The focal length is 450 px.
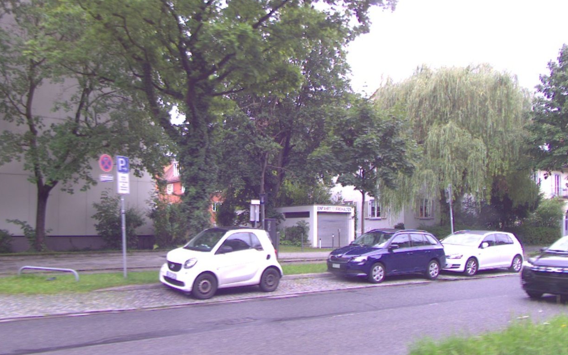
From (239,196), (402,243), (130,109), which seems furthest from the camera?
(239,196)

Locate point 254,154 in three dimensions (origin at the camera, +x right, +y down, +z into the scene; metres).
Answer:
(-1.99, -1.44, 29.78)

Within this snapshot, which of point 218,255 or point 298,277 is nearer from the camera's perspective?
point 218,255

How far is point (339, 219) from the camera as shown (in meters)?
31.0

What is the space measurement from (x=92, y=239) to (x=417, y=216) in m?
23.9

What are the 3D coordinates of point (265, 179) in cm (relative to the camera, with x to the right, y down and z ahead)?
(-133, 15, 3097)

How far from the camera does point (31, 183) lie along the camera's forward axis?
19.6 metres

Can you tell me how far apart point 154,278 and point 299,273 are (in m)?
4.53

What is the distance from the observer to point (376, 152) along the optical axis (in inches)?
642

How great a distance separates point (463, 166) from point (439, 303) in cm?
2593

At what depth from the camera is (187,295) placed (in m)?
9.88

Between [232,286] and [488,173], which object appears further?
[488,173]

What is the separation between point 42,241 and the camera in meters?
18.1

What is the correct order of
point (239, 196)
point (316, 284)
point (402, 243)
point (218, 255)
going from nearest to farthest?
point (218, 255) → point (316, 284) → point (402, 243) → point (239, 196)

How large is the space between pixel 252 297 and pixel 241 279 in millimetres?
508

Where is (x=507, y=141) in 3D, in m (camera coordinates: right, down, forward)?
(13.36, -1.97, 29.22)

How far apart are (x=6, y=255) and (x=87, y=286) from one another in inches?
299

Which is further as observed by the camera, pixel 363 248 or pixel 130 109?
pixel 130 109

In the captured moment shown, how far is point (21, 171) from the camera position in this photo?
63.8 ft

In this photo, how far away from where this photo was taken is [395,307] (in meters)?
8.31

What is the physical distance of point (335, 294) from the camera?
32.4 feet

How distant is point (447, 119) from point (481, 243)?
12.9 m

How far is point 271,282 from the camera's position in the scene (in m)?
11.2
